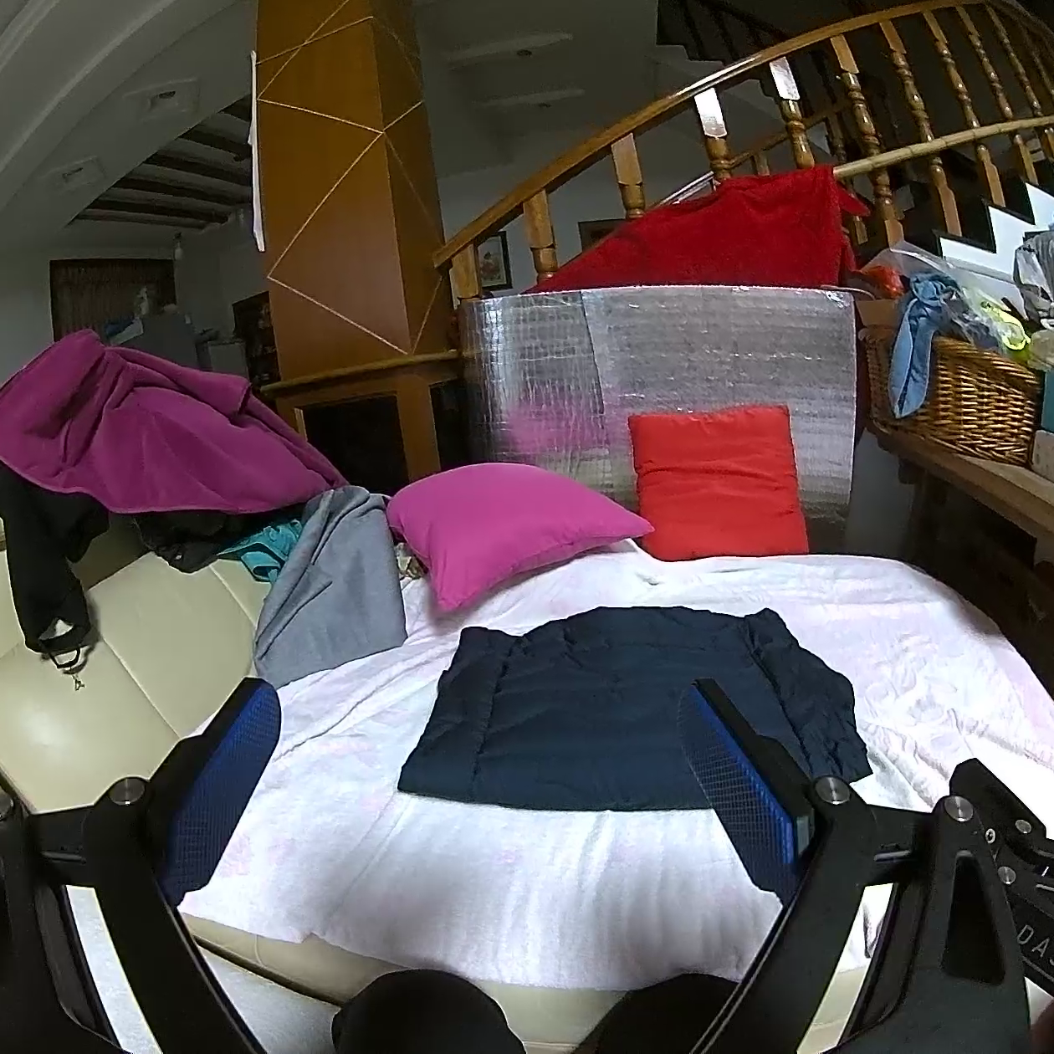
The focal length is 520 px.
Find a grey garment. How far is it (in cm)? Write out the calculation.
Position in the image: (333, 606)
Edge pixels: (267, 595), (397, 571)
Span in pixels = √((397 − 267)² + (595 − 571)²) = 132 px
Actual span ≈ 23.3 cm
Depth = focal length × actual span ÷ span in pixels = 520 × 23.3 ÷ 132 = 91.8 cm
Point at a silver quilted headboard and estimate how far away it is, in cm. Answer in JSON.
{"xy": [560, 368], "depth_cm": 121.9}
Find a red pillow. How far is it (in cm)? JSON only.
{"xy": [718, 489], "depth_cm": 104.3}
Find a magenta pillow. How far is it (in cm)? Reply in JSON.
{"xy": [491, 523], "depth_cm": 82.3}
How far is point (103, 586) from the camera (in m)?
0.632
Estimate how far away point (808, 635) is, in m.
0.652
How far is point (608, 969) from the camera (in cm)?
29.2
